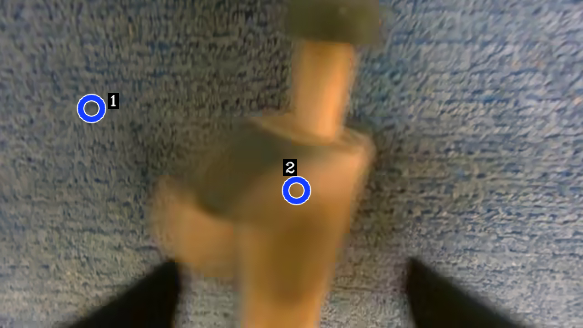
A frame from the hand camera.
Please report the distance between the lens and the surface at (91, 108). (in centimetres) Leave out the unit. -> 9
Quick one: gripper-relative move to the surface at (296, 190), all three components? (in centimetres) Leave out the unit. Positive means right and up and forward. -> (0, 3, 0)
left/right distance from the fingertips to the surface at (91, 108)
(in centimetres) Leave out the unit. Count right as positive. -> -6
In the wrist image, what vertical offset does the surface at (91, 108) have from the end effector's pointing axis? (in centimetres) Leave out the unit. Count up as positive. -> 5
